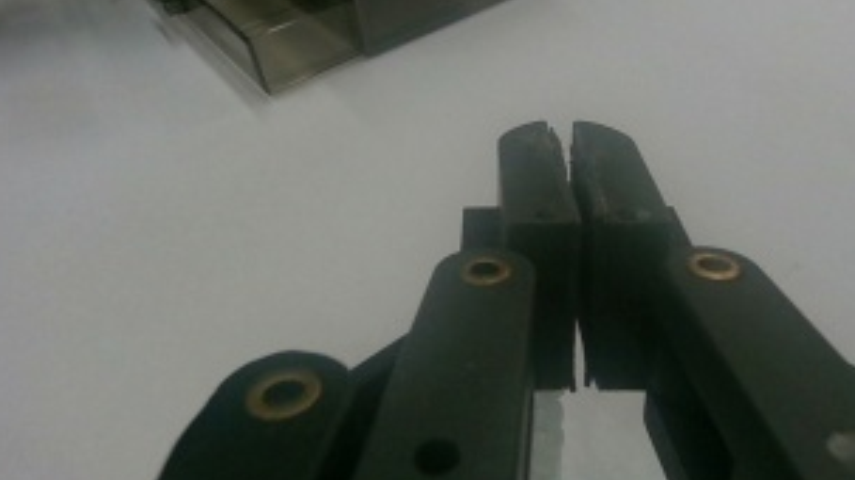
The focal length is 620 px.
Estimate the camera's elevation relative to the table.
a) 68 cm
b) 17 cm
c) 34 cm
b
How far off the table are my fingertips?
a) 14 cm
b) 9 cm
b
